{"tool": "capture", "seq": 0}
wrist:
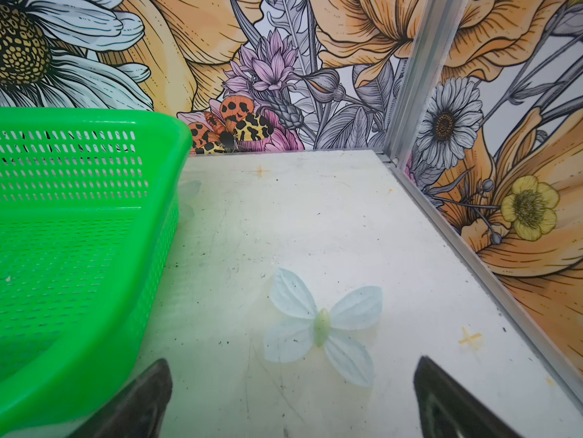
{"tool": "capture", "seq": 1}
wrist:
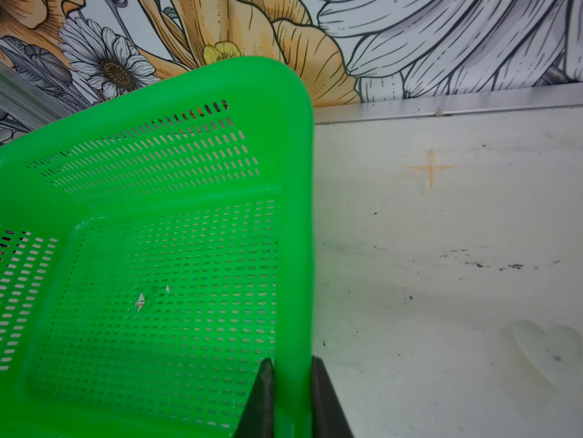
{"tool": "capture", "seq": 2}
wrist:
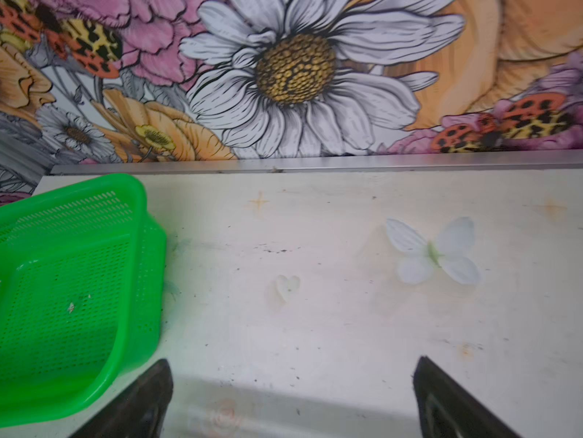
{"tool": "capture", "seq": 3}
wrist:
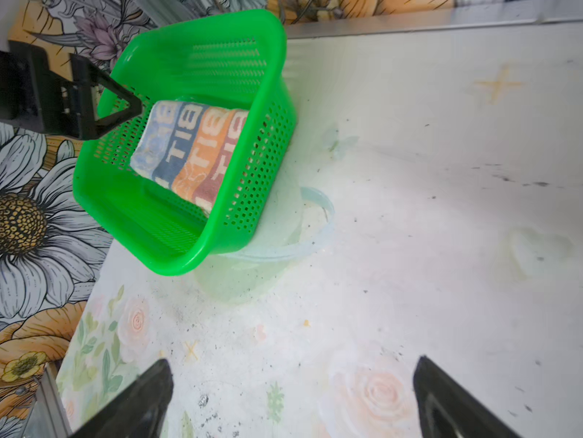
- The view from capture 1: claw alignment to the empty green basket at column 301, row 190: 0.005 metres to the right, 0.055 metres up
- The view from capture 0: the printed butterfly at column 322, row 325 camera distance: 0.205 metres
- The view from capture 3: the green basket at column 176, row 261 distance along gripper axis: 0.133 metres
